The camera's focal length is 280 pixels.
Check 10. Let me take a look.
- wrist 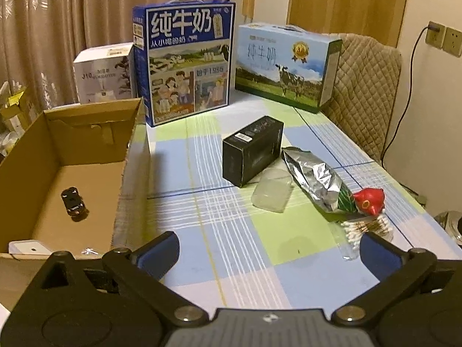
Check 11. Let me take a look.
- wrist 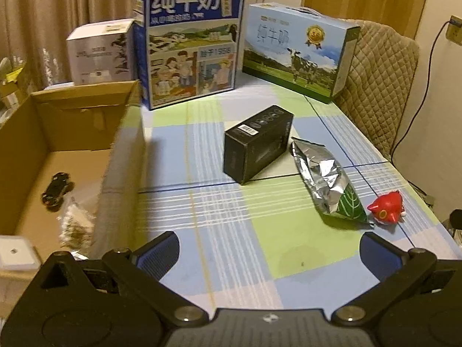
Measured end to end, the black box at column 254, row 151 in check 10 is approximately 14.6cm.
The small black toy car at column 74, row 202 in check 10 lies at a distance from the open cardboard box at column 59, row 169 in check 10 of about 15.0cm.
